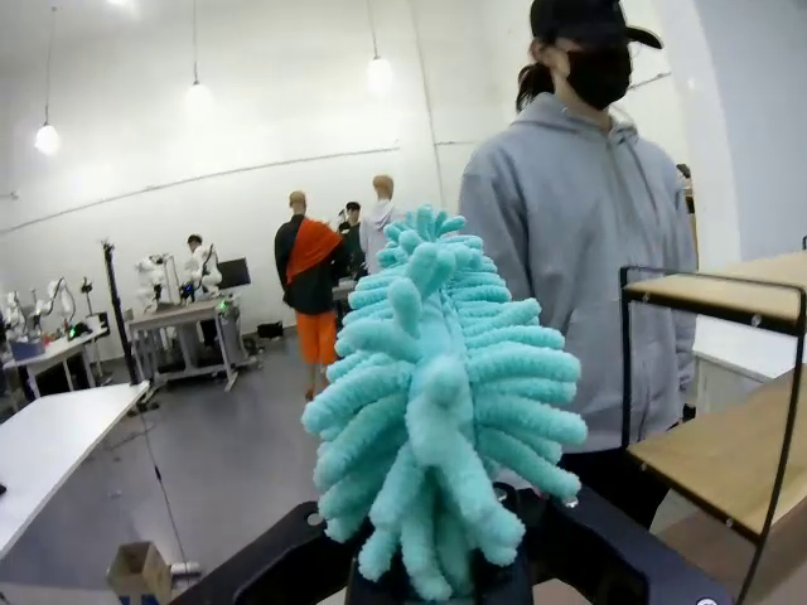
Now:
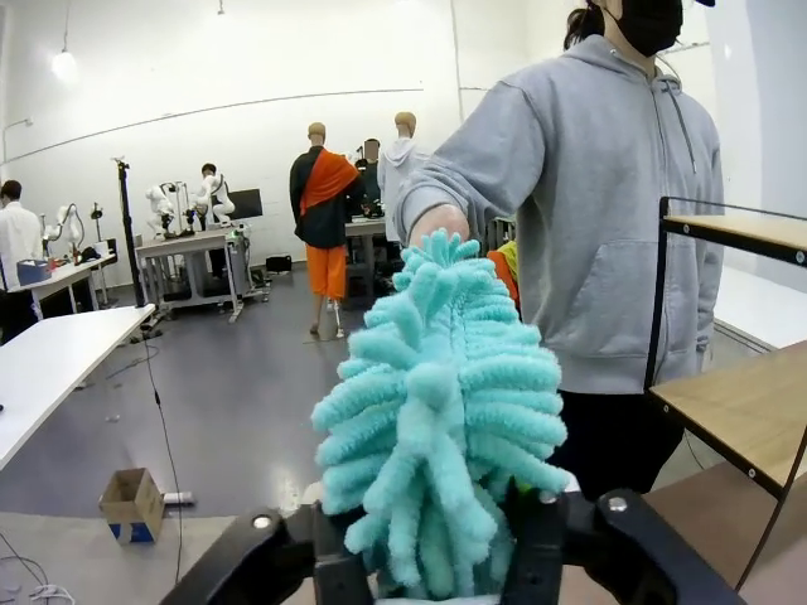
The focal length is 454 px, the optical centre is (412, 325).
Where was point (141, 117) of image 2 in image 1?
[126, 190]
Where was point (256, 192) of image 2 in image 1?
[242, 261]
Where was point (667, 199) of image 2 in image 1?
[626, 269]
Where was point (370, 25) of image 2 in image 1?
[343, 88]
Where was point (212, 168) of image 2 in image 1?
[198, 239]
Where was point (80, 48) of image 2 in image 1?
[62, 121]
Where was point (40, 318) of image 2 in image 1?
[37, 395]
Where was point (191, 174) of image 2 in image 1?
[177, 246]
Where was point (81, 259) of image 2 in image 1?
[73, 333]
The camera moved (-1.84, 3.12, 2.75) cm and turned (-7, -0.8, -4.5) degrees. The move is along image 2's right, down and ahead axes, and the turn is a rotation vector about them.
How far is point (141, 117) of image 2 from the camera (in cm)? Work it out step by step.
Match in image 1: (126, 190)
Lens distortion: too large to triangulate
Estimated depth ≈ 505.3 cm
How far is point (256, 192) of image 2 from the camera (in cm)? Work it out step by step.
Match in image 1: (242, 261)
Lens distortion: too large to triangulate
Estimated depth ≈ 470.2 cm
